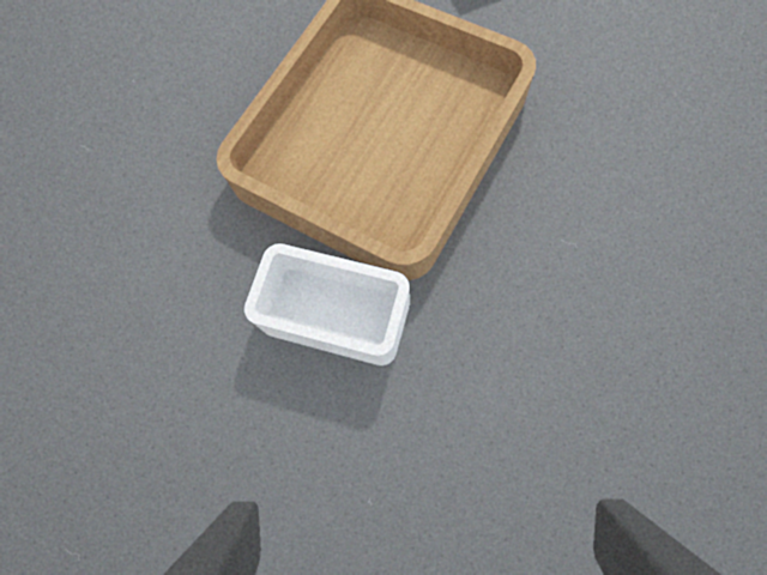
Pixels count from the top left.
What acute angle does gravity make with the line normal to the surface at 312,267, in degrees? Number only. 90
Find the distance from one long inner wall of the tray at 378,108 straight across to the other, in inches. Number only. 5.4
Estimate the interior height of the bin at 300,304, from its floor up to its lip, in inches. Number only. 1.1
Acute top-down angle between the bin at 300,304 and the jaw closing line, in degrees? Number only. 16
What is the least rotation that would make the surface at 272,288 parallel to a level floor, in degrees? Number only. 89
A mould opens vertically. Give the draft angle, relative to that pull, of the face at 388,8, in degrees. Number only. 1
